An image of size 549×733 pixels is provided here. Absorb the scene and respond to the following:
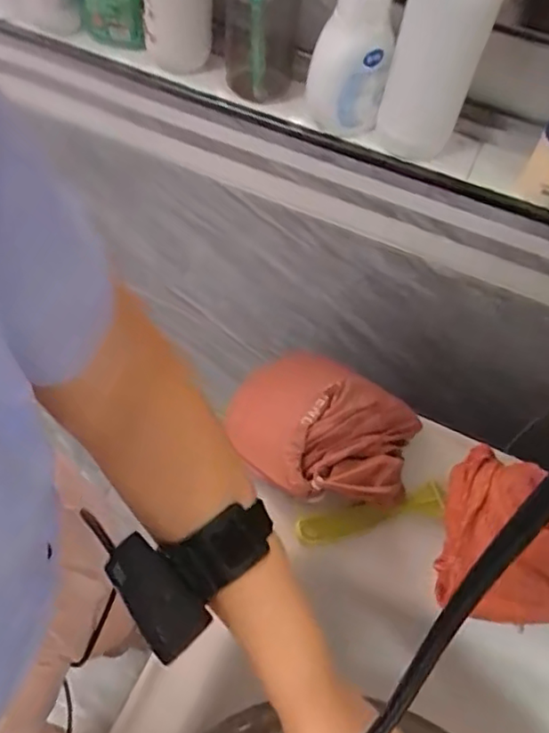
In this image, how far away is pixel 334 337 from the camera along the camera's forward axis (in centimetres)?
89.2

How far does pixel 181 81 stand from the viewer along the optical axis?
63.4 centimetres

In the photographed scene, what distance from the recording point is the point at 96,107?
28.69 inches

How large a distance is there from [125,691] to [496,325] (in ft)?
3.620

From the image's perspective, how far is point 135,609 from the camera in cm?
33.3

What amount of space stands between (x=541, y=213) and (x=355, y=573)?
1.295 ft

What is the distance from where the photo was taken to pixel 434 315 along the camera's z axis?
2.515 feet

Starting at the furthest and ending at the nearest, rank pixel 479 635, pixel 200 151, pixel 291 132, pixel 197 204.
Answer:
pixel 197 204
pixel 200 151
pixel 291 132
pixel 479 635

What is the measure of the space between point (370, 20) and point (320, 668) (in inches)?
20.48

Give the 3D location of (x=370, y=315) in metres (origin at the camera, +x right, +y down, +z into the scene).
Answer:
(0.134, -0.071, 0.821)

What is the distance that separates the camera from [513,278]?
0.659 meters

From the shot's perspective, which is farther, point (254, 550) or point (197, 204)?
point (197, 204)

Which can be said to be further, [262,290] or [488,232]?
[262,290]

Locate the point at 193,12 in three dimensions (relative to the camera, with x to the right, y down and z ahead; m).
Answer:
(-0.084, -0.366, 0.602)

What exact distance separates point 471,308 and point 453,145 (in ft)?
0.639

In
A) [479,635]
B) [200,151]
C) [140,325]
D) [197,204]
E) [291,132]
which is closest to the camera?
[140,325]

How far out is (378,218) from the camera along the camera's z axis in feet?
2.228

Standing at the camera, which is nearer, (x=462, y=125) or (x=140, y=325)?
(x=140, y=325)

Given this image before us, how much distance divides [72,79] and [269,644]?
0.689 metres

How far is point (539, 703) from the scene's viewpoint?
0.543 m

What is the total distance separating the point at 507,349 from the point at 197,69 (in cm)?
50.1

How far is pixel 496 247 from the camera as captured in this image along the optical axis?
0.636 meters

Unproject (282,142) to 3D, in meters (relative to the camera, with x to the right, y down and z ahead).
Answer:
(0.008, -0.245, 0.638)
